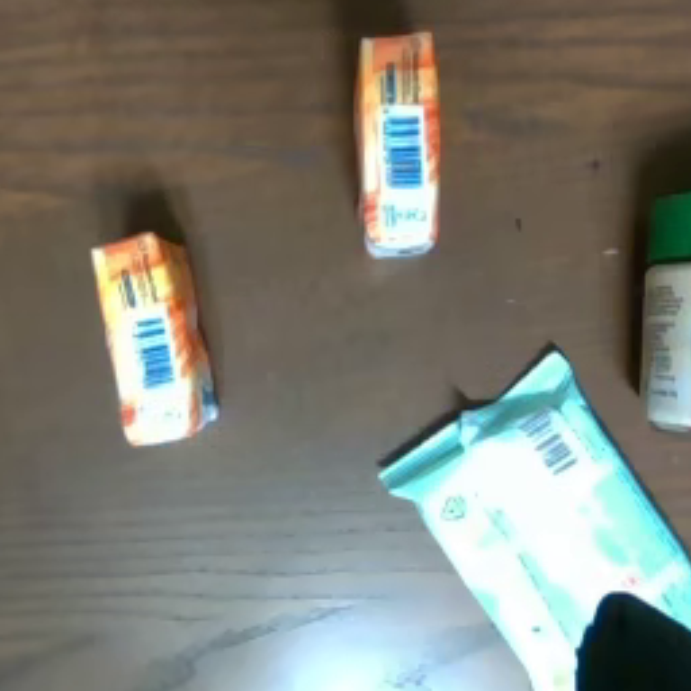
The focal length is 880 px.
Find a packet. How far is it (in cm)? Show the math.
Location: (543, 522)
Edge pixels: (488, 609), (649, 502)
Apparent size = √((649 - 488)² + (609 - 502)²) = 193 px
Physical size ≈ 7.4 cm
Depth = focal length × physical size / apparent size = 880 × 7.4 / 193 = 33.7 cm
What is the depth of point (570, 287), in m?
0.353
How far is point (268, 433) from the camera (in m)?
0.364
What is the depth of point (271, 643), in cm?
36.3
